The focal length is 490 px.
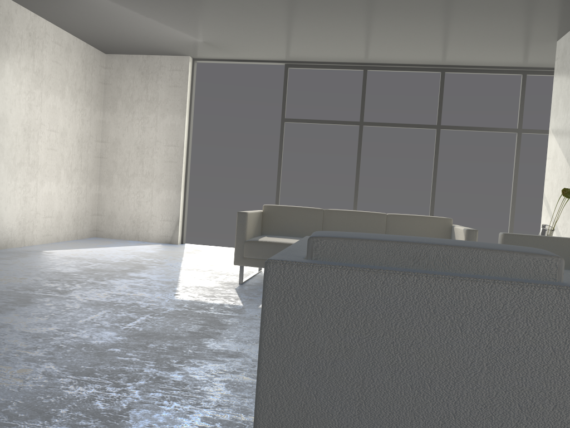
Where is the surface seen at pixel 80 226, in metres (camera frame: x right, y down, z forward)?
(-2.66, 0.16, 6.43)

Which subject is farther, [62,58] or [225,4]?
[62,58]

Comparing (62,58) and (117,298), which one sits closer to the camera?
(117,298)

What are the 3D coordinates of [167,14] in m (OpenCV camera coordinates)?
(-1.20, -2.03, 5.02)

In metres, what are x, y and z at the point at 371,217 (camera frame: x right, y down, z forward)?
(0.77, 0.03, 4.43)

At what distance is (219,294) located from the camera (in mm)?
3574

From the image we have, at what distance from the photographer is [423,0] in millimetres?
4243

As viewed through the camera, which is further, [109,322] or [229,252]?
[229,252]

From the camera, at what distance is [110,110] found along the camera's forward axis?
6.71m

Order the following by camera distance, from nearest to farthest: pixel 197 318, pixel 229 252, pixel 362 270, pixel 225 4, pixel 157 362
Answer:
1. pixel 362 270
2. pixel 157 362
3. pixel 197 318
4. pixel 225 4
5. pixel 229 252

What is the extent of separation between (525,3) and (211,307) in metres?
3.58

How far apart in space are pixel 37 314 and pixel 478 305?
245 centimetres

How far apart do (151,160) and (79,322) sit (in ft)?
14.0

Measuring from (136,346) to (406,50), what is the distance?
15.3 feet

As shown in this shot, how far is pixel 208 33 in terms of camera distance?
5534 mm

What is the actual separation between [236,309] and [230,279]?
3.59 feet

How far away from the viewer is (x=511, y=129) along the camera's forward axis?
19.9 ft

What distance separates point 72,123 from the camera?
6.08m

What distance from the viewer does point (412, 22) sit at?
188 inches

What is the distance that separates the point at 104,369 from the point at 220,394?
1.67 ft

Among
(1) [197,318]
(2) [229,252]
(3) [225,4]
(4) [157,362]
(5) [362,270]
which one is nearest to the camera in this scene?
(5) [362,270]

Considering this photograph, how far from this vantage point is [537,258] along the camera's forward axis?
1.09 meters

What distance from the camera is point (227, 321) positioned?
285 cm
